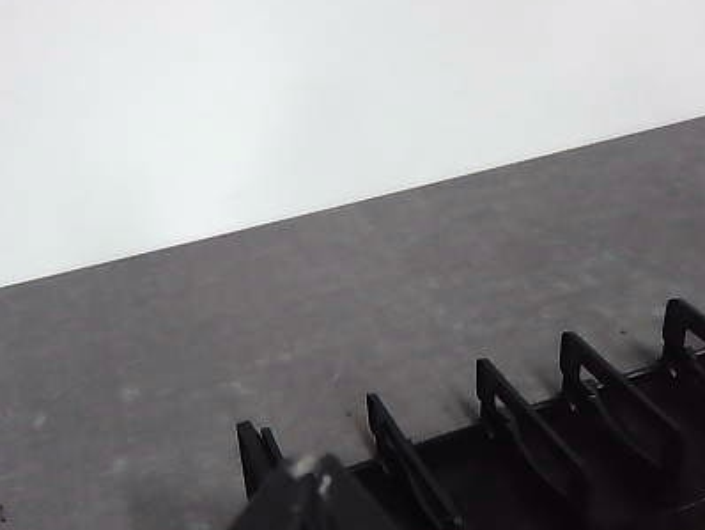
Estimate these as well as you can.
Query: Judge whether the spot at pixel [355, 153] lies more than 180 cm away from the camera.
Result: No.
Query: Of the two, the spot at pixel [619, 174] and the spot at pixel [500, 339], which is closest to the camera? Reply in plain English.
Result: Of the two, the spot at pixel [619, 174] and the spot at pixel [500, 339], the one nearest the camera is the spot at pixel [500, 339].
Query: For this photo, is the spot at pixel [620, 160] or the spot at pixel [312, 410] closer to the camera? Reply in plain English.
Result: Comparing how far the spot at pixel [620, 160] and the spot at pixel [312, 410] are from the camera, the nearer is the spot at pixel [312, 410].
